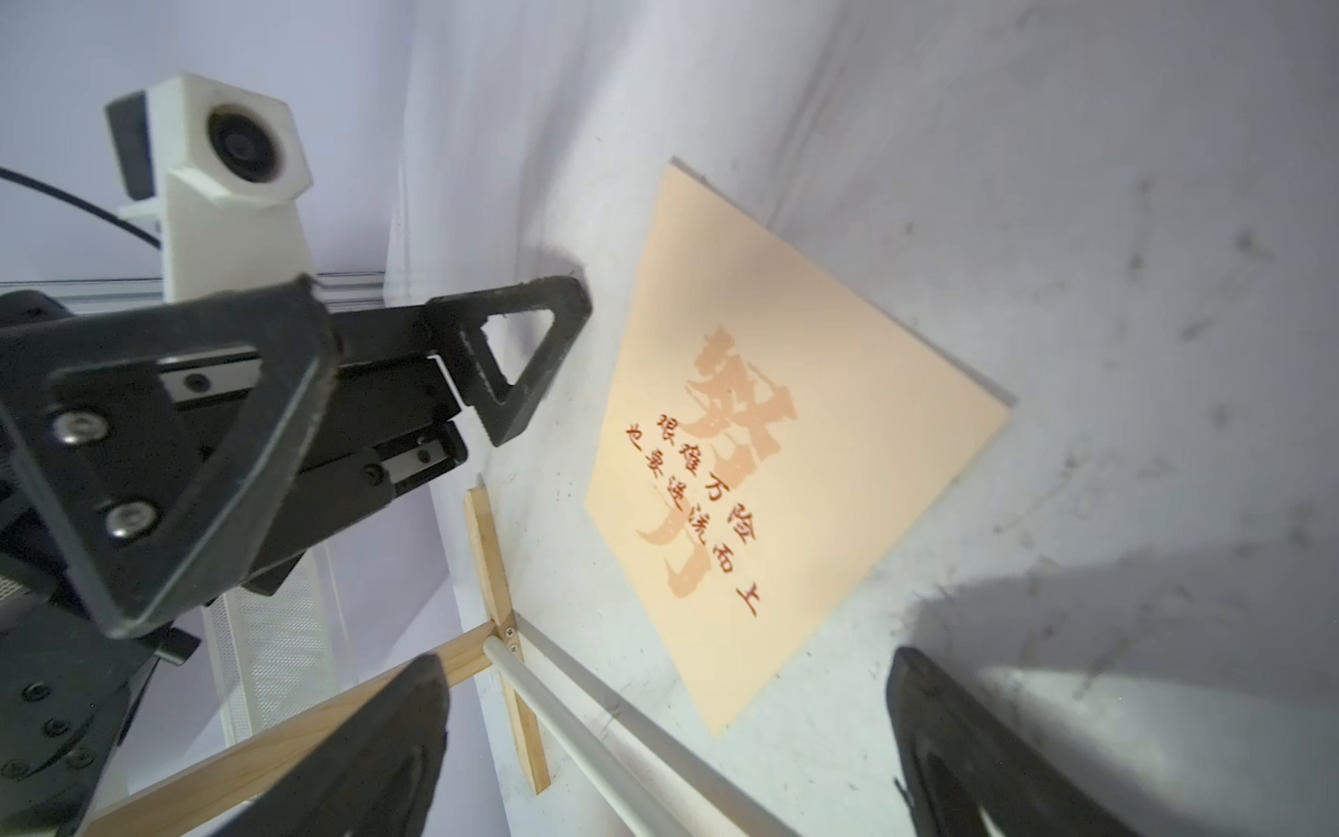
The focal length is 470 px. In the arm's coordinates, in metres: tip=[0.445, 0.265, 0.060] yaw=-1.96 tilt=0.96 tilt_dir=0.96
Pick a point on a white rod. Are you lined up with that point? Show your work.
White rod: pixel (616, 782)
Going straight down, the gripper lands at: (802, 594)
Error right in the image ≈ -0.066 m
Error up in the image ≈ -0.116 m
Image right, in the arm's axes = (cos(yaw), sin(yaw)) = (cos(-1.96), sin(-1.96)) = (-0.379, -0.925)
Image up, in the arm's axes = (-sin(yaw), cos(yaw)) = (0.925, -0.379)
Move = error right × image right + error up × image up = -0.066 × (-0.379, -0.925) + (-0.116) × (0.925, -0.379) = (-0.082, 0.105) m
Target = tip + move = (0.445, 0.265) + (-0.082, 0.105) = (0.363, 0.370) m
Distance to move = √((-0.082)² + 0.105²) = 0.133 m
Lined up (within 0.02 m)? 0.133 ≥ 0.02, so no
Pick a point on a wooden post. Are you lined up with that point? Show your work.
Wooden post: pixel (476, 501)
Going straight down, the gripper lands at: (802, 594)
Error right in the image ≈ -0.285 m
Error up in the image ≈ -0.088 m, ignoring height (the point only appears above the landing spot because of the viewpoint)
Image right, in the arm's axes = (cos(yaw), sin(yaw)) = (cos(-1.96), sin(-1.96)) = (-0.379, -0.925)
Image up, in the arm's axes = (-sin(yaw), cos(yaw)) = (0.925, -0.379)
Move = error right × image right + error up × image up = -0.285 × (-0.379, -0.925) + (-0.088) × (0.925, -0.379) = (0.027, 0.297) m
Target = tip + move = (0.445, 0.265) + (0.027, 0.297) = (0.472, 0.562) m
Distance to move = √(0.027² + 0.297²) = 0.298 m
Lined up (within 0.02 m)? 0.298 ≥ 0.02, so no
